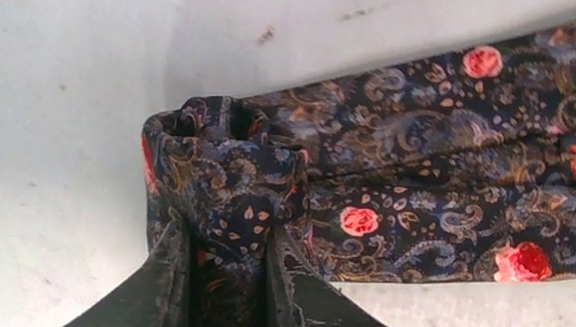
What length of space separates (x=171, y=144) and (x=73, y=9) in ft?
0.289

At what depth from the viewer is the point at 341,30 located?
0.192 metres

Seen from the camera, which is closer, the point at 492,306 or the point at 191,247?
the point at 191,247

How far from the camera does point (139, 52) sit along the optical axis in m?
0.192

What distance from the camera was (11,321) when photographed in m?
0.202

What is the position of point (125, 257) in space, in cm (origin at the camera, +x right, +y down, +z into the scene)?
(-6.0, 3.4, 20.0)

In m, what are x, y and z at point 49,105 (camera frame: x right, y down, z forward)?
(-0.085, -0.021, 0.193)

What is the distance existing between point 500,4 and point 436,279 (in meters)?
0.094

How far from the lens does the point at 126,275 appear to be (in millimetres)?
201

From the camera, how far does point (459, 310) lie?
0.204 metres

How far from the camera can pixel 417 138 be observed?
0.190m

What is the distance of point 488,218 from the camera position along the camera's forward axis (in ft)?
0.615

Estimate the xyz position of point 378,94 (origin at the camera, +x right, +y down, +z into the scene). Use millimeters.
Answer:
(30, -23, 190)

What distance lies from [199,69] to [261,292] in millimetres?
95

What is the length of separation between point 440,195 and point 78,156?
0.413 feet

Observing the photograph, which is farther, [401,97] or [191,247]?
[401,97]

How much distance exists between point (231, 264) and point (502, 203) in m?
0.105

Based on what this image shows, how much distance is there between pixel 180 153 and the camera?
13.1 centimetres

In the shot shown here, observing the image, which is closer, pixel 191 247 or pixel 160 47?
pixel 191 247

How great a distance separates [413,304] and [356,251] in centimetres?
3.5

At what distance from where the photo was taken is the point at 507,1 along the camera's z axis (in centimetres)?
19.2
